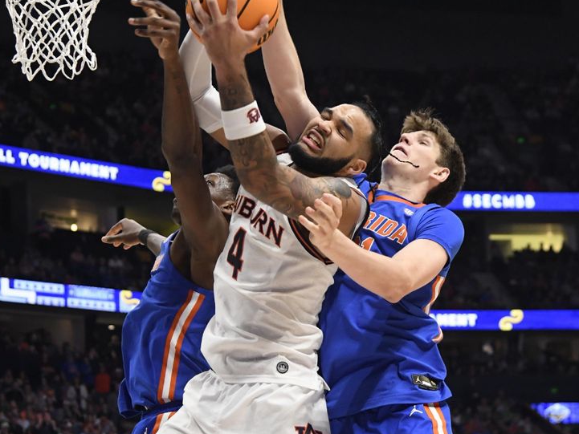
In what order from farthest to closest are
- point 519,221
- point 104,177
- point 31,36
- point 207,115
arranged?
point 519,221, point 104,177, point 31,36, point 207,115

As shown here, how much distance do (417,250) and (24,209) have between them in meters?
18.9

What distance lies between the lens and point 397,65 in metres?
27.3

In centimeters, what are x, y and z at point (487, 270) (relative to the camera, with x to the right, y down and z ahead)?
(511, 139, 2397)

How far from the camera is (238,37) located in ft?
9.50

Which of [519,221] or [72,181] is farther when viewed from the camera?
[519,221]

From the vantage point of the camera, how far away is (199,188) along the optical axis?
3.47m

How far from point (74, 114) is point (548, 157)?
1256cm

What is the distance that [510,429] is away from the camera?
716 inches

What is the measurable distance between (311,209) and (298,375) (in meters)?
0.69

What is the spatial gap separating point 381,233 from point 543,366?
19246 mm

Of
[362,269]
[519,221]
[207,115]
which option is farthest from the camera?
[519,221]

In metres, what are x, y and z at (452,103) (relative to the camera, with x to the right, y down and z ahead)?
(4.58, -3.20, 26.06)

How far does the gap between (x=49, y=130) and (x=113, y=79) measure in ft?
10.4

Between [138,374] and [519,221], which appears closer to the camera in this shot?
[138,374]

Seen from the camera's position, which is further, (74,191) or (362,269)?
(74,191)

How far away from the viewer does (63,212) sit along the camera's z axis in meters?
22.6

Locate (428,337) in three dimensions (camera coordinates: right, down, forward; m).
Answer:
(0.53, 0.46, 3.56)

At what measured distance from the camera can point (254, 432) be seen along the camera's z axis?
3.22 metres

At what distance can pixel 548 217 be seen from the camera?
2563cm

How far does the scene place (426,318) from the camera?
11.8ft

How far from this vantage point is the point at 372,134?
11.8 feet

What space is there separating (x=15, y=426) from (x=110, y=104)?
10841 millimetres
